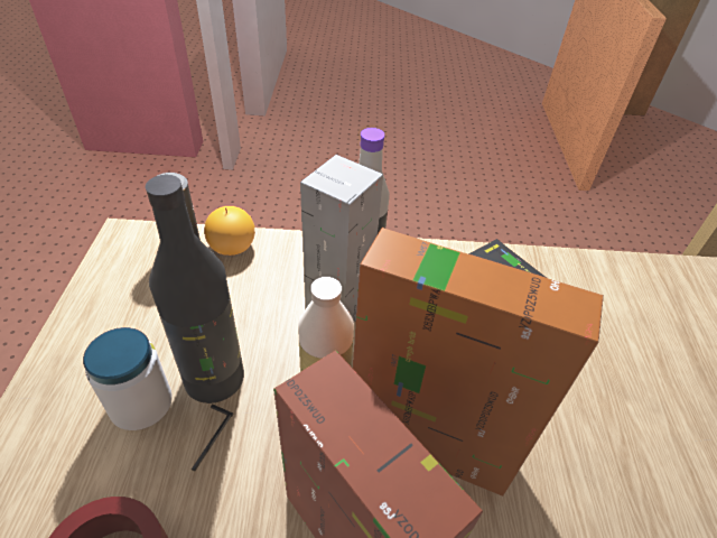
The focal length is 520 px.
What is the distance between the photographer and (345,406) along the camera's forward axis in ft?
1.325

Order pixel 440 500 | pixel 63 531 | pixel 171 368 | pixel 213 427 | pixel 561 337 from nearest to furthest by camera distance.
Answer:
pixel 440 500 → pixel 561 337 → pixel 63 531 → pixel 213 427 → pixel 171 368

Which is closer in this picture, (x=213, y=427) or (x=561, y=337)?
(x=561, y=337)

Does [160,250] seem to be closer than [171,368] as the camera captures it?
Yes

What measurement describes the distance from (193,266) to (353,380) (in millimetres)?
197

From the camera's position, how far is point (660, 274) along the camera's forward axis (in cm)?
84.3

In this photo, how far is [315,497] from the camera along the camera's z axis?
0.458 metres

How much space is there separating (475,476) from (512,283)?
26.9cm

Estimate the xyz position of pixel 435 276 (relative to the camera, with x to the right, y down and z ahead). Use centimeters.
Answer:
(6.1, 0.6, 41.6)

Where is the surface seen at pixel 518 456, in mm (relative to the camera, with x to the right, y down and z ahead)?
(157, 185, 515)

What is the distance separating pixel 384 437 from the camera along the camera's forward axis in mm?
387

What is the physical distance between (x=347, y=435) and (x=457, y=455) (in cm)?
22.0

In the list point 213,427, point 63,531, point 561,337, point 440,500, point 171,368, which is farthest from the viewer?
point 171,368

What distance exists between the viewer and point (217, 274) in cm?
52.7

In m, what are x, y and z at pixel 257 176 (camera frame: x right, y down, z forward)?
(-0.490, -0.447, 2.522)

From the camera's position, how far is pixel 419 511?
1.152 feet

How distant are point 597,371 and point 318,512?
0.433 m

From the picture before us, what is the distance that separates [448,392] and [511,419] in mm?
61

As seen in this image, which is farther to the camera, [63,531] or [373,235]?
[373,235]

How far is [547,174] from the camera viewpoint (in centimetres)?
265.7

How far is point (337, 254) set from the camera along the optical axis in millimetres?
626

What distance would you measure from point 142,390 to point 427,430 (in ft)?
1.014

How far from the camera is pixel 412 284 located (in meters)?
0.413
